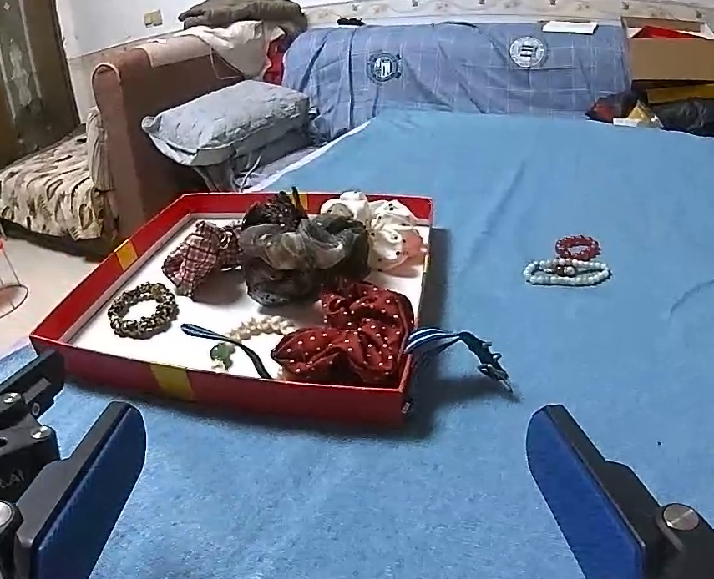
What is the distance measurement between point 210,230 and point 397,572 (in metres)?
0.275

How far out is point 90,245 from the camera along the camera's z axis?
2.203m

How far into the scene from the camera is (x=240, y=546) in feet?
0.707

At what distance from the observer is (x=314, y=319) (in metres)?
0.365

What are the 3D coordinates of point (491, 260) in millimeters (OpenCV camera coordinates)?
(114, -24, 425)

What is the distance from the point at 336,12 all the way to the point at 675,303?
2.237m

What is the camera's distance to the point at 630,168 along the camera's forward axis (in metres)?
0.590

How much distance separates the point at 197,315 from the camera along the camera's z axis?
1.234ft

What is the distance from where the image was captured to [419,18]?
6.493 feet

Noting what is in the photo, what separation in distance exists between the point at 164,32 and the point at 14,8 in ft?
4.383

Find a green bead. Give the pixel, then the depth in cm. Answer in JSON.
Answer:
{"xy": [221, 355], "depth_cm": 32.6}

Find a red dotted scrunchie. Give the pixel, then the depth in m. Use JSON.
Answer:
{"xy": [354, 334], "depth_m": 0.296}

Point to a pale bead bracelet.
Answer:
(569, 262)

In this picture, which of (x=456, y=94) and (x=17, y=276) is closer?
(x=456, y=94)

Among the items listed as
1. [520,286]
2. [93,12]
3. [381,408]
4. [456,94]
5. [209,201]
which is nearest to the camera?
[381,408]

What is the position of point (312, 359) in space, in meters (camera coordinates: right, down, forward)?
(-0.025, 0.040, 0.294)

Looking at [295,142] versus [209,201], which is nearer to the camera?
[209,201]

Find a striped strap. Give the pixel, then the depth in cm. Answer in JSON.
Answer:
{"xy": [430, 337], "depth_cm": 29.1}

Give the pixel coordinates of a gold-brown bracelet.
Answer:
[143, 307]

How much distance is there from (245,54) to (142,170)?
70.9 centimetres

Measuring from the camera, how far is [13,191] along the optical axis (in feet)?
7.911

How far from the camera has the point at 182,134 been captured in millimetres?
1705
